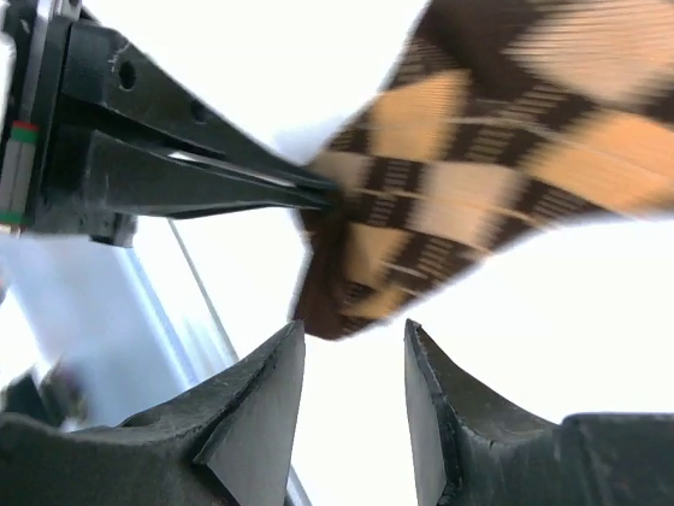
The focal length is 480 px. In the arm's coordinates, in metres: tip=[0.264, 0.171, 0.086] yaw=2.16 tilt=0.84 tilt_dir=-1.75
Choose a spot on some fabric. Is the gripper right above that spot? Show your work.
Fabric: at (537, 107)
Going straight down, the gripper lands at: (465, 274)
Error right in the picture ≈ 0.028 m
Error up in the picture ≈ 0.068 m
Picture right, in the arm's axes = (cos(yaw), sin(yaw)) = (cos(2.16), sin(2.16)) = (-0.556, 0.831)
Picture up, in the arm's axes = (-sin(yaw), cos(yaw)) = (-0.831, -0.556)
Move = error right × picture right + error up × picture up = 0.028 × (-0.556, 0.831) + 0.068 × (-0.831, -0.556) = (-0.072, -0.015) m
Goal = tip + move = (0.264, 0.171) + (-0.072, -0.015) = (0.192, 0.156) m
Length of the move = √((-0.072)² + (-0.015)²) = 0.074 m
Lined up (within 0.02 m)? 0.074 ≥ 0.02, so no
